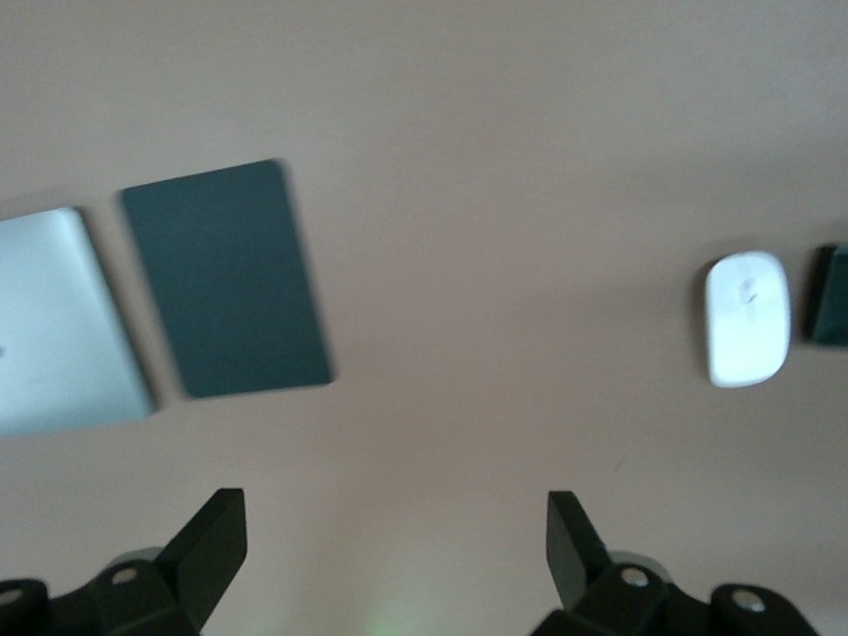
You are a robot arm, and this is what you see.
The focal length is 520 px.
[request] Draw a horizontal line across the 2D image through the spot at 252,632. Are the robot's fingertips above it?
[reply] Yes.
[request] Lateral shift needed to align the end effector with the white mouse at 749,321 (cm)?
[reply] Laterally, the white mouse at 749,321 lies away from the gripper tips by 26.6cm to the right.
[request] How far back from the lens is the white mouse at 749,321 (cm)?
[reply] The camera's distance to the white mouse at 749,321 comes out to 40.7cm.
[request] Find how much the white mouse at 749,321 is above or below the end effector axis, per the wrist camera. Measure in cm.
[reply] In the wrist camera image, the vertical offset of the white mouse at 749,321 from the gripper's pointing line is 4.3cm up.
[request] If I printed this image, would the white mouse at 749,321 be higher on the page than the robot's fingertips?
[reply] Yes.
